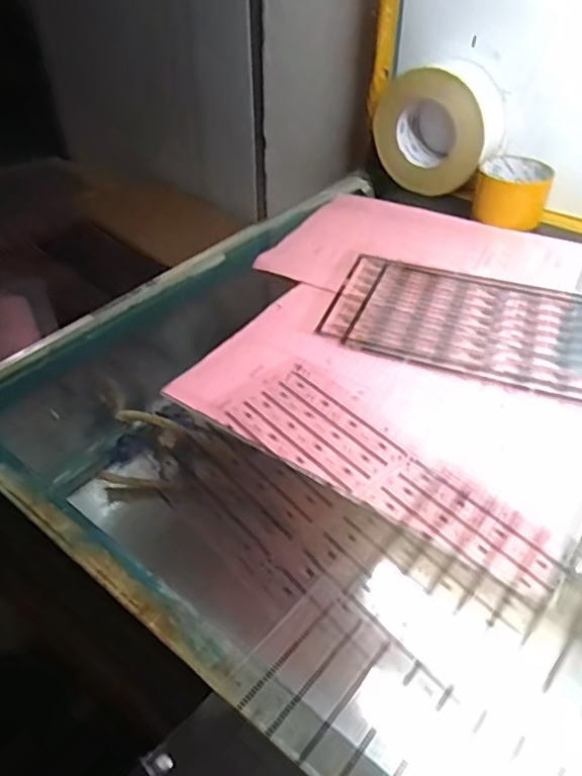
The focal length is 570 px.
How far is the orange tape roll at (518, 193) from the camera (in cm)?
66.0
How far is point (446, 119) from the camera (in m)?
0.655
